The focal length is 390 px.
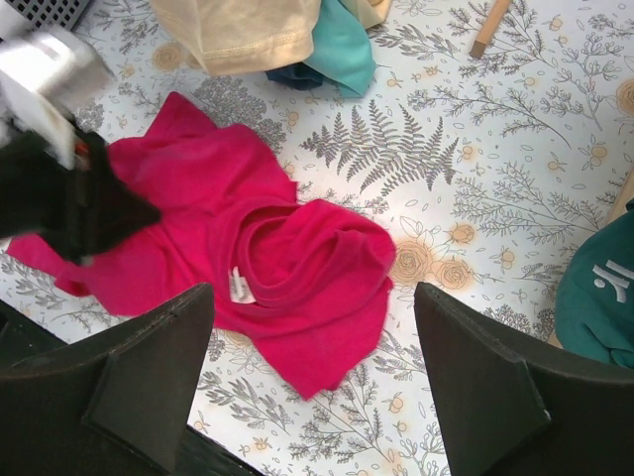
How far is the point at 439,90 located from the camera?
1.297 feet

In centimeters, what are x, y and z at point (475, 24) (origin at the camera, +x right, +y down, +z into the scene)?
(16.5, -22.8, 40.3)

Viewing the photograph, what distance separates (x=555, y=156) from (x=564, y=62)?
99 millimetres

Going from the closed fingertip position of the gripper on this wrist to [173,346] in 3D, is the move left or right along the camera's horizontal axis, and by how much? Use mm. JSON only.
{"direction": "left", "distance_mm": 39}

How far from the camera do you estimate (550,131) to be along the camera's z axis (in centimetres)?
36.9

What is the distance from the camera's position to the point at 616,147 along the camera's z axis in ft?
1.168

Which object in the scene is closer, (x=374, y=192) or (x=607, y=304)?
(x=607, y=304)

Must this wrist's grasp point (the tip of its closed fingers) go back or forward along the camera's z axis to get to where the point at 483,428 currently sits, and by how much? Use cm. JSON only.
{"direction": "back", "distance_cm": 6.1}

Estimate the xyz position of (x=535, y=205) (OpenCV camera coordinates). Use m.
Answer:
(0.202, -0.034, 0.359)

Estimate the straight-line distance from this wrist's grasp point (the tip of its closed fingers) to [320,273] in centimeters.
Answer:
19.8

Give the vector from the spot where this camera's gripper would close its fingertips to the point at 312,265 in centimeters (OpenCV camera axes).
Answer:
(-0.3, 0.1, 20.0)

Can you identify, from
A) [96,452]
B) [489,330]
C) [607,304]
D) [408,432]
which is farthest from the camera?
[408,432]

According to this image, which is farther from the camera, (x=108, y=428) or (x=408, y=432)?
(x=408, y=432)

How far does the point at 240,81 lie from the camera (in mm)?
436

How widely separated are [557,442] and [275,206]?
0.320 m

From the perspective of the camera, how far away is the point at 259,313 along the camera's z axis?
35.5cm

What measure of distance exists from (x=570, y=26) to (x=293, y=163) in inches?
12.16

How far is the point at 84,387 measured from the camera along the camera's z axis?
68 millimetres

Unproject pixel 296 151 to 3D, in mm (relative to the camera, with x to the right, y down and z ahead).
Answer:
(-22, -95, 408)

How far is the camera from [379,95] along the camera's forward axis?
405mm

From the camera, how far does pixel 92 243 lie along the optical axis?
301mm

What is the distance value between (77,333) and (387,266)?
333 millimetres

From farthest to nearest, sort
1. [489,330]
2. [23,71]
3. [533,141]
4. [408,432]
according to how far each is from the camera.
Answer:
[533,141] → [408,432] → [23,71] → [489,330]

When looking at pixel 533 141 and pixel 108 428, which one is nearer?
pixel 108 428

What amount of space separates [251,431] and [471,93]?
1.289 feet

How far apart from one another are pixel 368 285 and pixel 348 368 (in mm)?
77

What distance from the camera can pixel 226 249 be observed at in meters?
0.358
